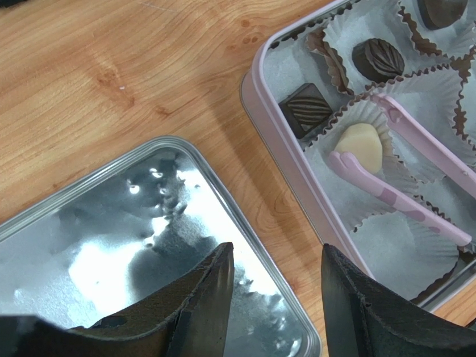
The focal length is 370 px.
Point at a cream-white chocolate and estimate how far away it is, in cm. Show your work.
Position in the image: (359, 146)
Edge pixels: (344, 132), (382, 155)
Span in the image = sqrt((382 - 344)^2 + (155 - 132)^2) = 44 px
Physical span ≈ 2.9 cm
Depth = focal length * physical span / span in the image = 370 * 2.9 / 44 = 24.4 cm
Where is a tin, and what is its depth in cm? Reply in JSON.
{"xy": [258, 93], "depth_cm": 20.3}
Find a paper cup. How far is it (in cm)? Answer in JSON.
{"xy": [389, 169], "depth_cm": 23.8}
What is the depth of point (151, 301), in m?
0.09
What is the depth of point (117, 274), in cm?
22.4
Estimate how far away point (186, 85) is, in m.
0.23
